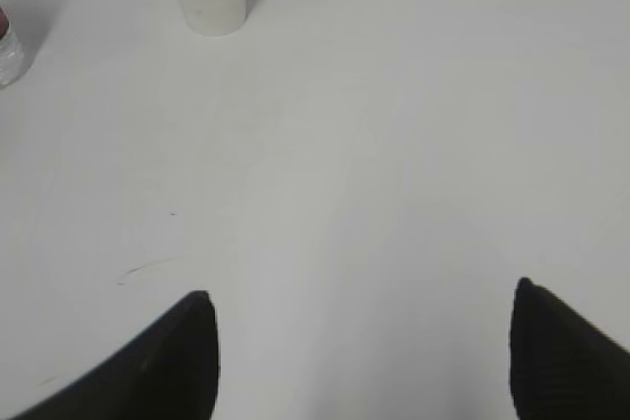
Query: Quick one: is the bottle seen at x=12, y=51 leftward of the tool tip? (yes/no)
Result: yes
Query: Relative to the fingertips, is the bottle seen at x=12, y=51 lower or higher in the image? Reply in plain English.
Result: In the image, the bottle seen at x=12, y=51 appears higher than the fingertips.
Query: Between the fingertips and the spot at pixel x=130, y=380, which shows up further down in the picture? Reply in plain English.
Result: In the picture, the spot at pixel x=130, y=380 appears further down.
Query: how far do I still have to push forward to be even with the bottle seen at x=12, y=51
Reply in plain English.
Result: Close to 0.358 m.
